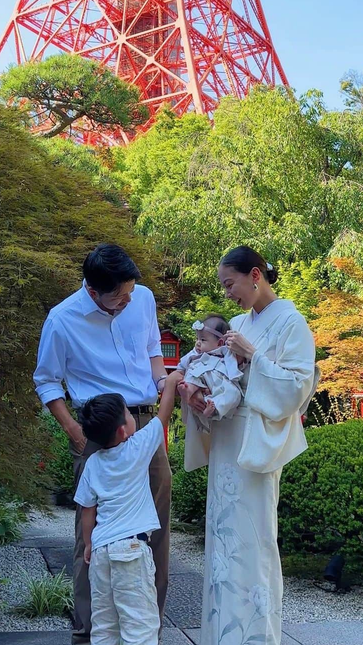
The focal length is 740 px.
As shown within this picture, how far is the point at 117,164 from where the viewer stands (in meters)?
18.9

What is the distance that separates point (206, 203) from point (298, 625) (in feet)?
25.3

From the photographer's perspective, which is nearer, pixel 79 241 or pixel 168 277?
pixel 79 241

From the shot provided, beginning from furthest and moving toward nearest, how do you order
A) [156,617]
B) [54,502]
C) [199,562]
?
[54,502], [199,562], [156,617]

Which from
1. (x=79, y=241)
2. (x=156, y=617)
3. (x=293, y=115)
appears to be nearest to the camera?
(x=156, y=617)

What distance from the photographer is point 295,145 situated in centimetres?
1073

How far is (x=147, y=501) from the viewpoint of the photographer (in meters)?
2.67

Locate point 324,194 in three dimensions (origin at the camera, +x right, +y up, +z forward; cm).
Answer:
(201, 180, 1035)

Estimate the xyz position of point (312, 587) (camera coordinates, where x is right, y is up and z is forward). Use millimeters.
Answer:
(772, -1557, 4460)

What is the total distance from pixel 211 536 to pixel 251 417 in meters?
0.50

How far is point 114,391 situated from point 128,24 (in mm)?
29329

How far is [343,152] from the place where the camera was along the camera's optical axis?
1103 cm

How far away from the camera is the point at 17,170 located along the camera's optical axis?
3.87m

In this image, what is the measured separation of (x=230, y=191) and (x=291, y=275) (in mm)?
1751

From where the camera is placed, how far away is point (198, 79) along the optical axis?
2530 cm

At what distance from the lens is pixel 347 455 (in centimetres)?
428

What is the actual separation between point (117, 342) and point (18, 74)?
1408 cm

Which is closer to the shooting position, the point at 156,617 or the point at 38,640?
the point at 156,617

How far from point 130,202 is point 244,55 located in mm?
16712

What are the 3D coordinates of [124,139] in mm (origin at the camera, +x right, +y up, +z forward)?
(-1794, 5771, 23173)

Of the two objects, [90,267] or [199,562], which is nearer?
[90,267]

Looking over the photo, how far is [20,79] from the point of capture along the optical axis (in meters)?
15.4

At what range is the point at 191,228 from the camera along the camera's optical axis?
35.3 ft
